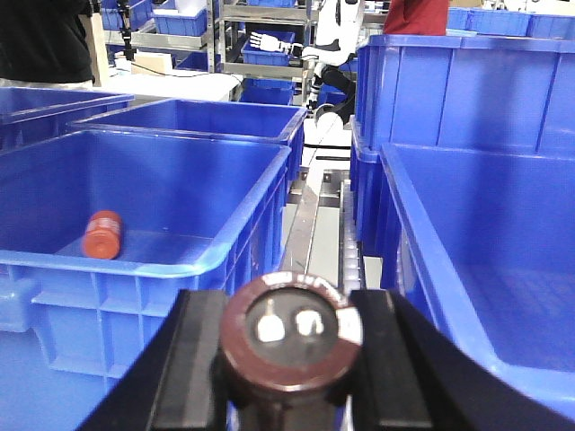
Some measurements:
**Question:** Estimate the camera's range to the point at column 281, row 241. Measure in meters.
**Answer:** approx. 0.664 meters

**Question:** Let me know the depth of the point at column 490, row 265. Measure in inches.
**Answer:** approx. 24.3 inches

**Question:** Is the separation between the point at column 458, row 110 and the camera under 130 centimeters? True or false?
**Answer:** true

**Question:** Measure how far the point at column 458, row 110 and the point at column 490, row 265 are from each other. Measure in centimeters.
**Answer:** approx. 21.7 centimeters

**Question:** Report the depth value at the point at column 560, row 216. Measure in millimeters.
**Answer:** approx. 584 millimeters

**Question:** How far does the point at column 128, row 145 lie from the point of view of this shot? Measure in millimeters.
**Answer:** approx. 643 millimeters

